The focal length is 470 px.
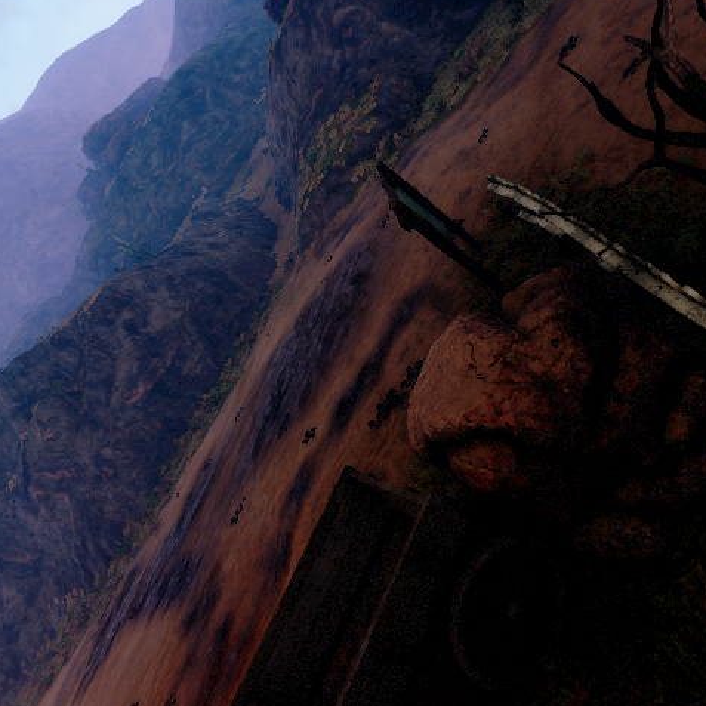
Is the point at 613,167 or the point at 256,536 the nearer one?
the point at 613,167

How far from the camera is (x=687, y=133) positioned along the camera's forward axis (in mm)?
3424

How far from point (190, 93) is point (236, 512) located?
200ft

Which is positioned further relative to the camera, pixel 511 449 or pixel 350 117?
pixel 350 117

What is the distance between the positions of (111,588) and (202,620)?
1803cm

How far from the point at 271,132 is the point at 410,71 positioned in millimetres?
15421

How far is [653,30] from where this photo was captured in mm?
3197

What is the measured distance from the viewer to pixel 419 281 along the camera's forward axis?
34.6 feet

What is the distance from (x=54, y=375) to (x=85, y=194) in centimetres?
4763

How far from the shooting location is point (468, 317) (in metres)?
4.37

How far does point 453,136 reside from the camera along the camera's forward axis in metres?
14.4

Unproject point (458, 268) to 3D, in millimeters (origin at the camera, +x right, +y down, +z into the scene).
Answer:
(2036, -1589, 9152)

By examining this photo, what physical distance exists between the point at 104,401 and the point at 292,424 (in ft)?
76.4

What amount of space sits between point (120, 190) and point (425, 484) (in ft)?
222

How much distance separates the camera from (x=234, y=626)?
360 inches

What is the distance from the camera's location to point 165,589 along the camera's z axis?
600 inches

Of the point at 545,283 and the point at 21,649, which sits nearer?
the point at 545,283

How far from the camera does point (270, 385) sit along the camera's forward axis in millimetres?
17895

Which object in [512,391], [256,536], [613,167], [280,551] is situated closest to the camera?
[512,391]

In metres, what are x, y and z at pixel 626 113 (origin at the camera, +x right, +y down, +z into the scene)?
(4.08, -3.53, 7.12)

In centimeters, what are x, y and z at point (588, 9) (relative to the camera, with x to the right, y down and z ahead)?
(515, -744, 1064)

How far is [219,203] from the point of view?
49.7 meters

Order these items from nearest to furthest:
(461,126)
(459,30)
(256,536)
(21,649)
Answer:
(256,536) < (461,126) < (459,30) < (21,649)
